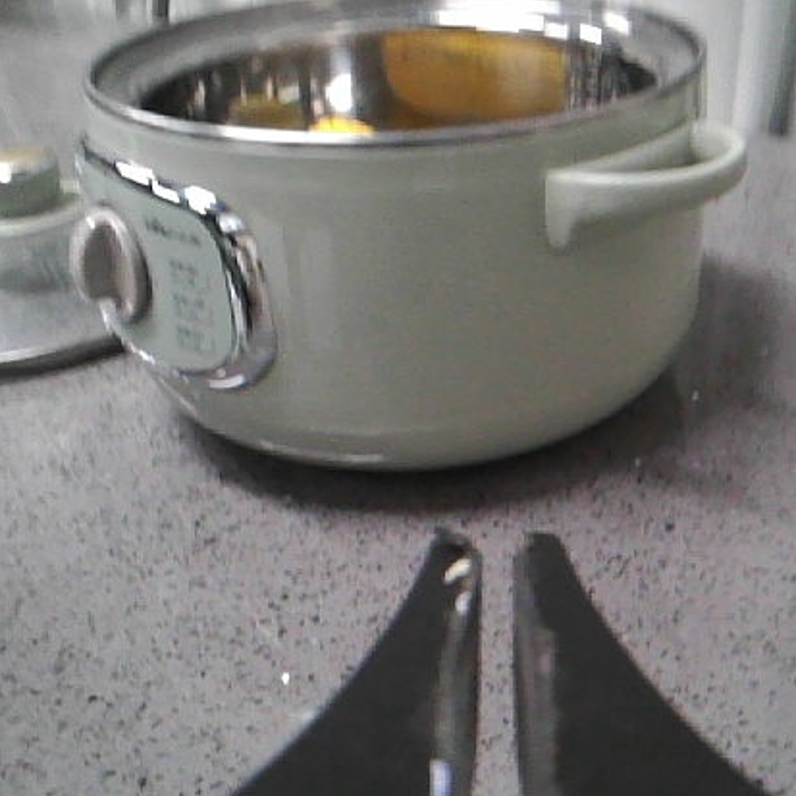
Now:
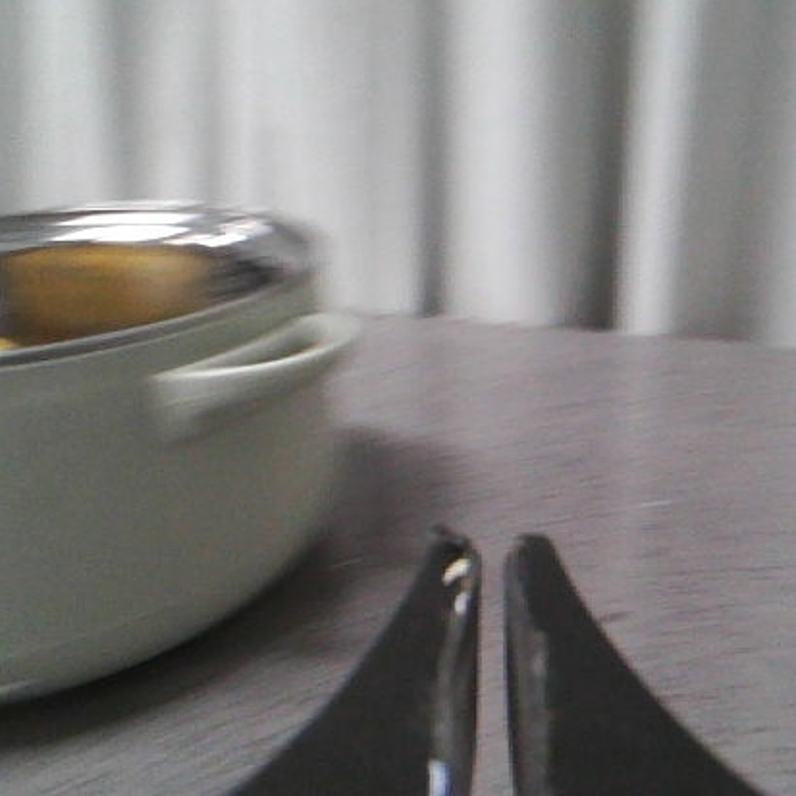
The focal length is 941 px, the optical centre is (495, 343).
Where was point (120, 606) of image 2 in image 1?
[480, 403]
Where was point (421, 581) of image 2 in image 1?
on the gripper
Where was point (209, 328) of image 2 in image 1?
[600, 126]
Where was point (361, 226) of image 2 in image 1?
[721, 29]
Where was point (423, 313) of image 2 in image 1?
[775, 132]
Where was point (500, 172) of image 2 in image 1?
out of view
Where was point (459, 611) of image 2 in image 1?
on the gripper
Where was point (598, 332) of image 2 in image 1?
out of view
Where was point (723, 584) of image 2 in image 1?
out of view
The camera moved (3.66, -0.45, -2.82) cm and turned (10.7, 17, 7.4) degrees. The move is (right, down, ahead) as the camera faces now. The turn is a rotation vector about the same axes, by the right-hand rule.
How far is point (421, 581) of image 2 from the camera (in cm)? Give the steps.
In image 1: it moves with the camera, so can't triangulate
Depth by eye ≈ 9.9 cm
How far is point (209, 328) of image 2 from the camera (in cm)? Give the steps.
In image 1: (600, 126)
Lens distortion: small
Corrected for the turn = (600, 126) rotated by (-10.7, -17, -7.4) degrees = (302, 311)
Shift in x = 302 − 209 = 93 px
Pixels from centre = 302 − 495 = -193 px
Depth = (focal length × move right − pixels from centre × move ahead) / shift = (941 × 3.66 − (-193) × (-2.82)) / 93 = (3444.06 − 544.26) / 93 = 2899.8 / 93 = 31.2 cm
